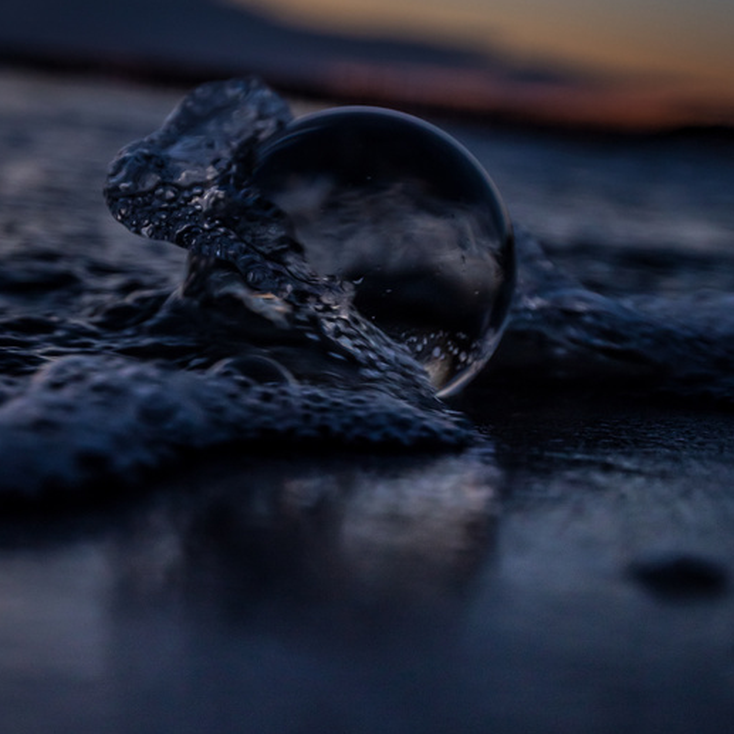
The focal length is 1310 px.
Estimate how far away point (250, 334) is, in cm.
38.9
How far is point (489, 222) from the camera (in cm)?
39.1
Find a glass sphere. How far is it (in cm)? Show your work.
Position in the image: (399, 230)
Edge pixels: (304, 119), (497, 344)
Size in pixels = √((497 − 304)² + (344 − 119)²) = 296 px
Physical size ≈ 8.7 cm
Depth = focal length × physical size ÷ size in pixels = 1310 × 8.7 ÷ 296 = 38.5 cm
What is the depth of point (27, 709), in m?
0.204
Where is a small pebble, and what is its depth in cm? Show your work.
Position in the image: (682, 575)
Edge pixels: (628, 572), (729, 579)
Size in pixels = √((729 − 628)² + (579 − 572)²) = 101 px
Physical size ≈ 2.0 cm
Depth = focal length × physical size ÷ size in pixels = 1310 × 2.0 ÷ 101 = 25.9 cm
